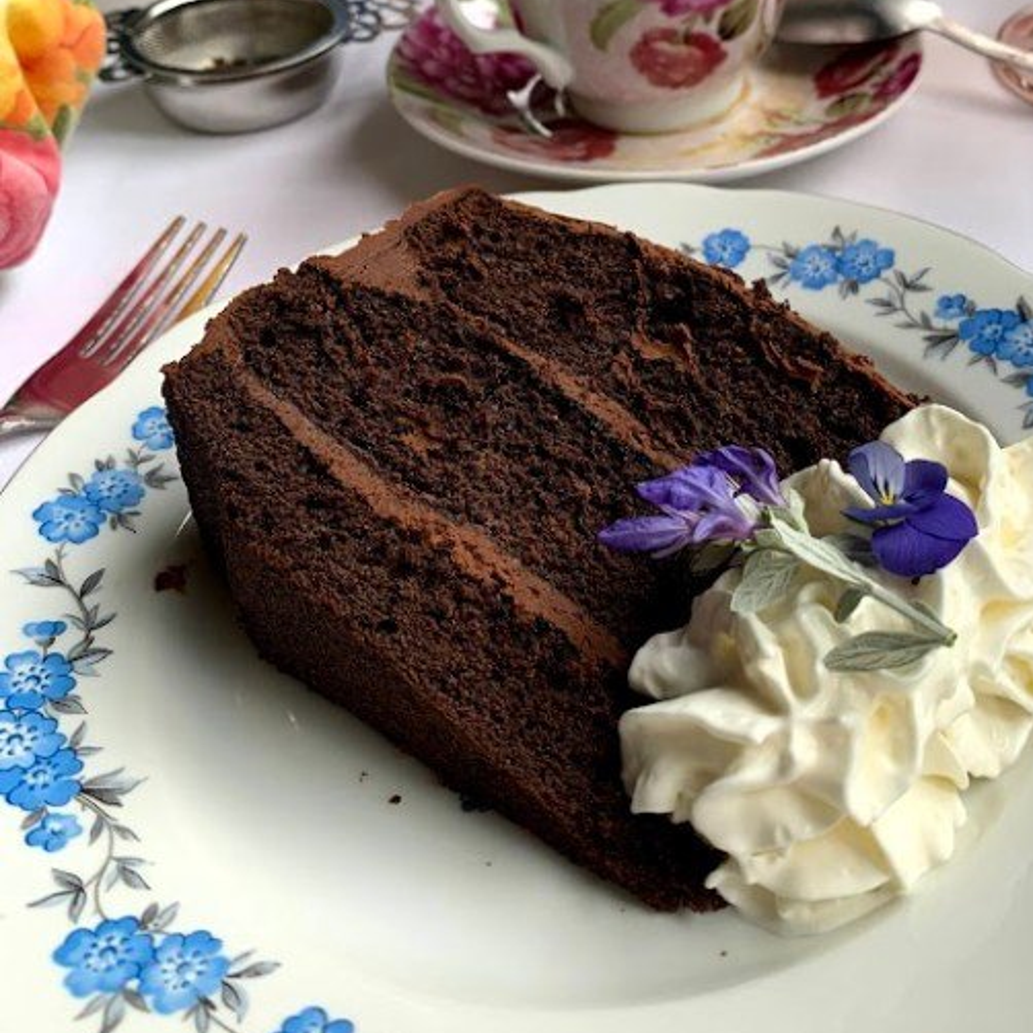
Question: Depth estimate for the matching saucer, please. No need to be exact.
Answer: about 640 mm

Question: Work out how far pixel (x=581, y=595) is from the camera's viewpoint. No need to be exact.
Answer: about 500 mm

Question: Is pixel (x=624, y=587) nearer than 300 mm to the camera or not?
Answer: no

